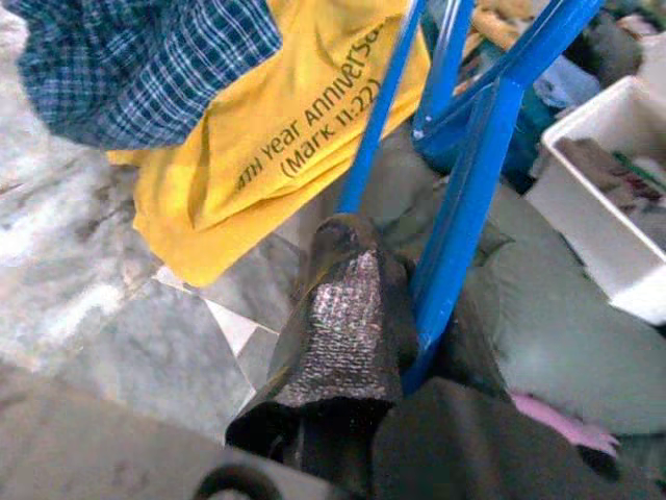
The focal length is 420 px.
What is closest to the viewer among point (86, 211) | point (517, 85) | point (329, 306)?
point (329, 306)

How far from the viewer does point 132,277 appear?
0.79 m

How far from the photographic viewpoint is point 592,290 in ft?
1.90

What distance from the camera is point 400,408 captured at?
5.8cm

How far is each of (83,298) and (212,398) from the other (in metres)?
0.31

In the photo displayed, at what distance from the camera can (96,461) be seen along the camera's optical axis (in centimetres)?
4.5

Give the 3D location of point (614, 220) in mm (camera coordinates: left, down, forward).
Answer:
(-381, -32, 565)

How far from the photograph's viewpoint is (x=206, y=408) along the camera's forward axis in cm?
82.1

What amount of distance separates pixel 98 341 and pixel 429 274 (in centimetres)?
86.4

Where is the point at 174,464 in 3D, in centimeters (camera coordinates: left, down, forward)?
(1.8, 2.4, 4.6)

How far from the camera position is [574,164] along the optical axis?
0.63 meters

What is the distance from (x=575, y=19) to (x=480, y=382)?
70mm

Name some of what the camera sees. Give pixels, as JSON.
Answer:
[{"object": "blue plastic hanger", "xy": [475, 177]}]

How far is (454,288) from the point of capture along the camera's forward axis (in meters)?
0.07

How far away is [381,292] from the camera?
0.06m

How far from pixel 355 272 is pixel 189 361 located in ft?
2.75

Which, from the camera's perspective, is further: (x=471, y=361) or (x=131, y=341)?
(x=131, y=341)

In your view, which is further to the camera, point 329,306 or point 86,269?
point 86,269
